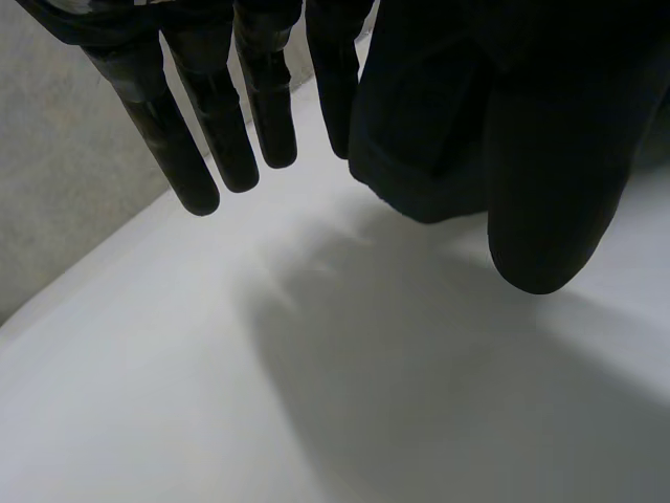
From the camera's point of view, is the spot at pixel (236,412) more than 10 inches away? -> no
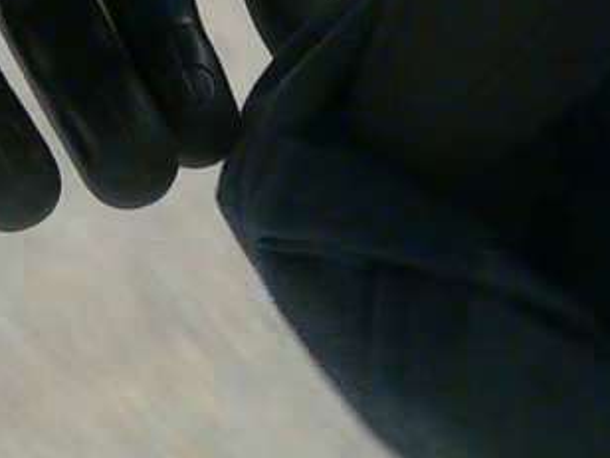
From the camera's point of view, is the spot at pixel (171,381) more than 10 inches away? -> yes
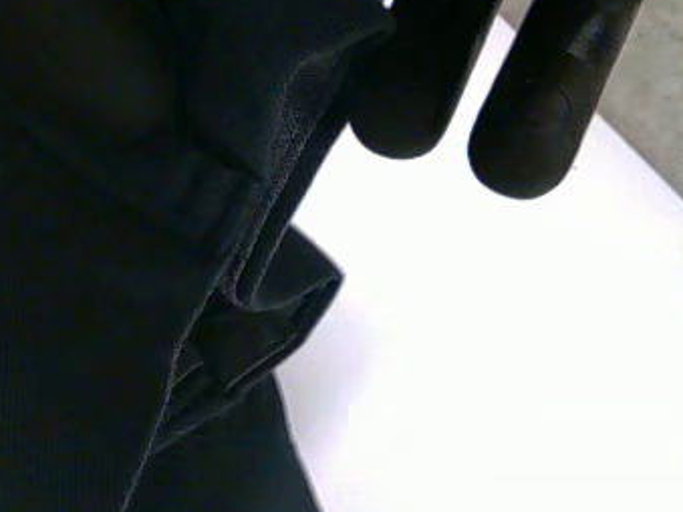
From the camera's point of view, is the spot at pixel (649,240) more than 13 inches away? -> yes
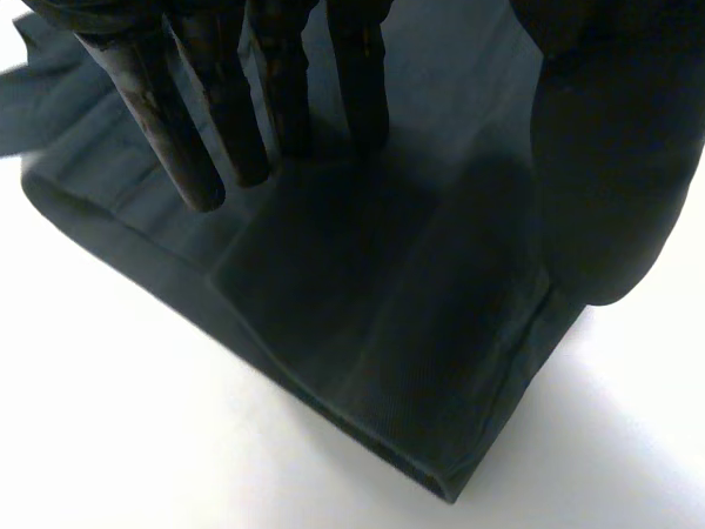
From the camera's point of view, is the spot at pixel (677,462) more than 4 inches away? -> yes
